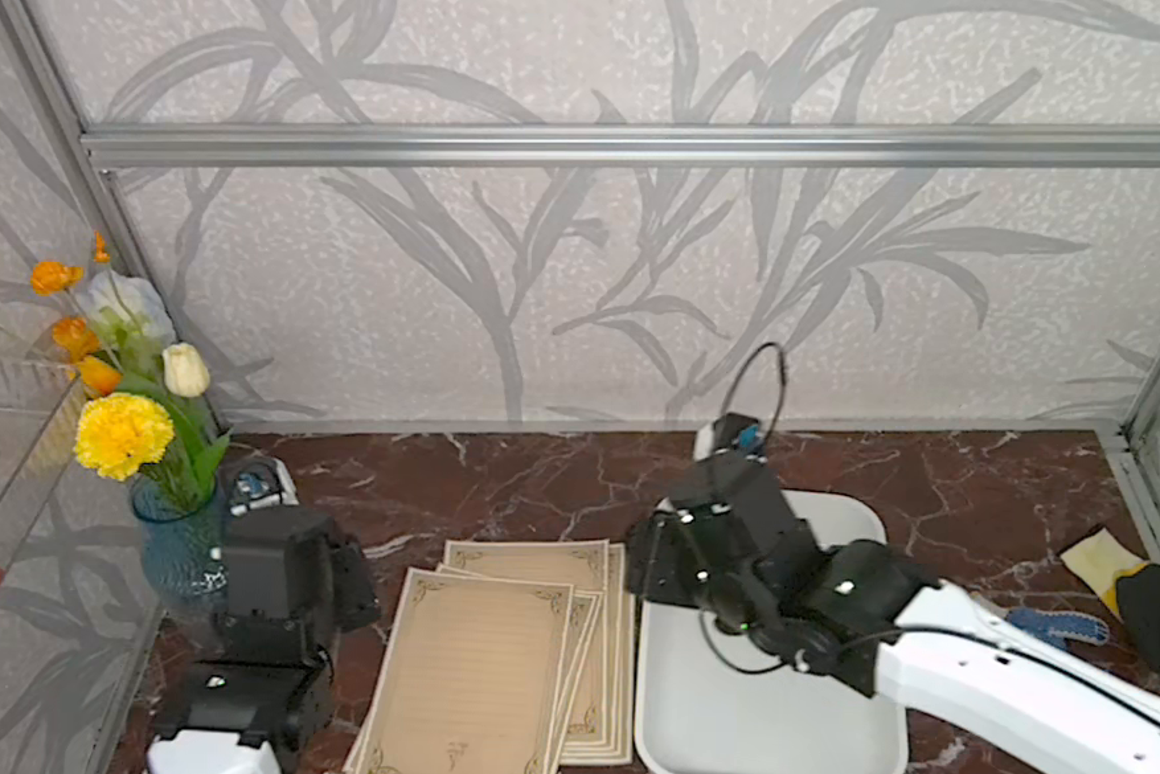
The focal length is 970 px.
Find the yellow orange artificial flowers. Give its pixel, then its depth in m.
(139, 420), 0.789 m
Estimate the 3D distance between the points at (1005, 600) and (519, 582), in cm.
53.9
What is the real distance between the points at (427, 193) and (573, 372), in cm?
28.5
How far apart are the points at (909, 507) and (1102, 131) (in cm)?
44.0
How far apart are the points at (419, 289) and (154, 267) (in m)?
0.28
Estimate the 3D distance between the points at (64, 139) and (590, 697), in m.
0.74
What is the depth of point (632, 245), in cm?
107.6
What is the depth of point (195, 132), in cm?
96.0
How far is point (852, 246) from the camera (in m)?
1.08
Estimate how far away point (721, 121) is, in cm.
97.0
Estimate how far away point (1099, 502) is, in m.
1.16
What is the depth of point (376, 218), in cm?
104.7
